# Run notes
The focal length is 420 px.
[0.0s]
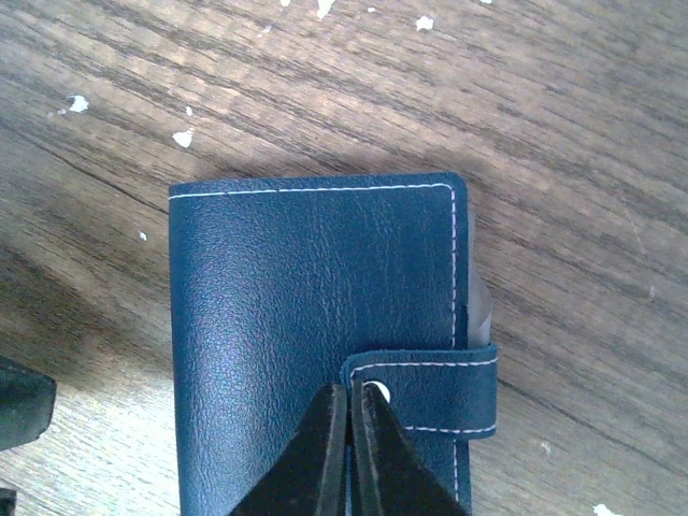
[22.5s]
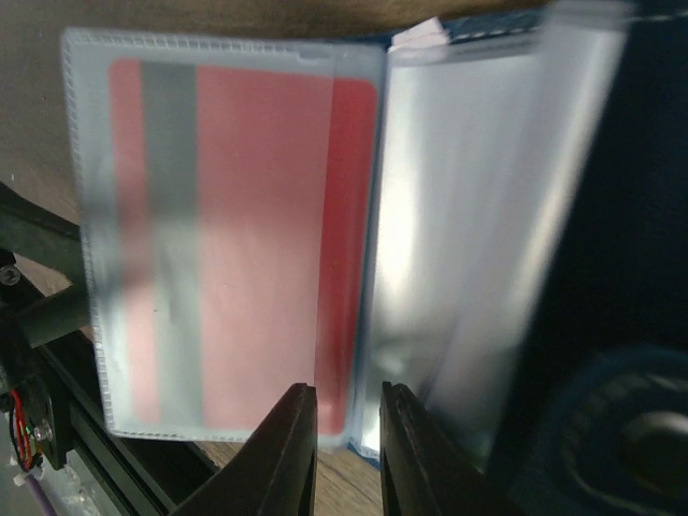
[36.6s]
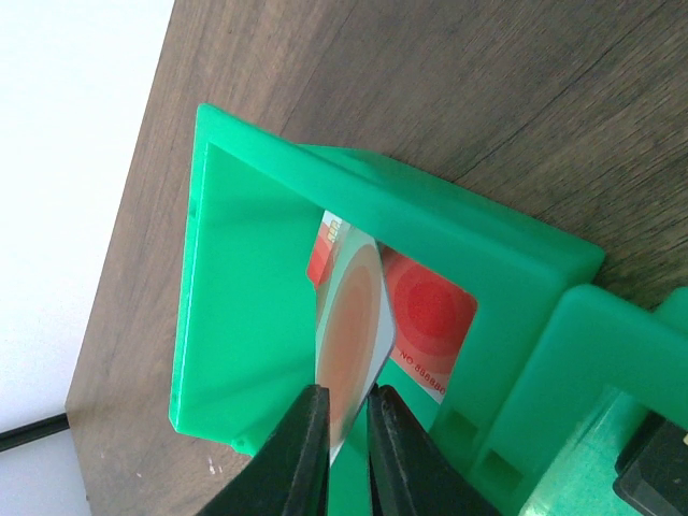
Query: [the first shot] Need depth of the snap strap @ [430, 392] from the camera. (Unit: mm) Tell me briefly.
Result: Somewhere near 97 millimeters.
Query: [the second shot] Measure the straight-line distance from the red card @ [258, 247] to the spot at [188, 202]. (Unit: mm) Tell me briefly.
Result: Close to 18 millimeters.
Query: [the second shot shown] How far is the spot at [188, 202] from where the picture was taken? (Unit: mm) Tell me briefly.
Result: I'd estimate 90 millimeters.
